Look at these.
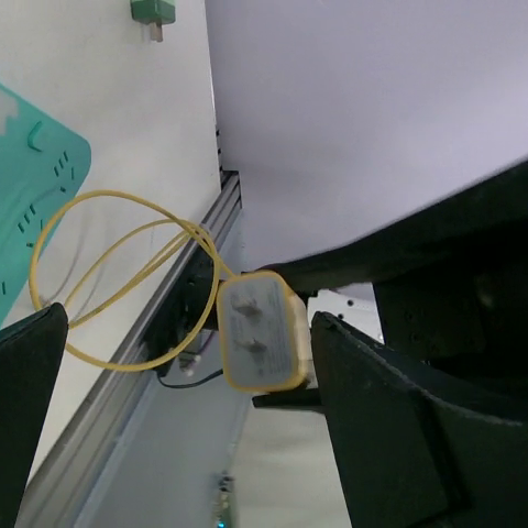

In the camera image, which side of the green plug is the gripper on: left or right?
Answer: right
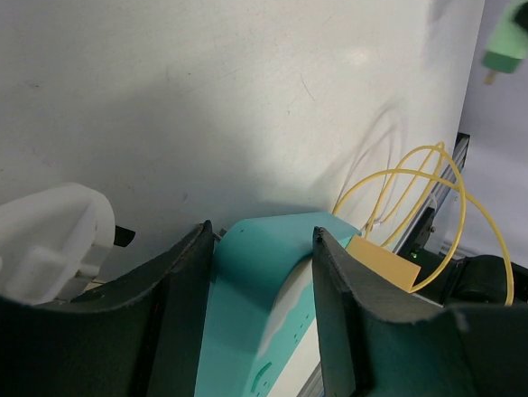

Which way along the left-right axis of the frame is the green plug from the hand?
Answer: right
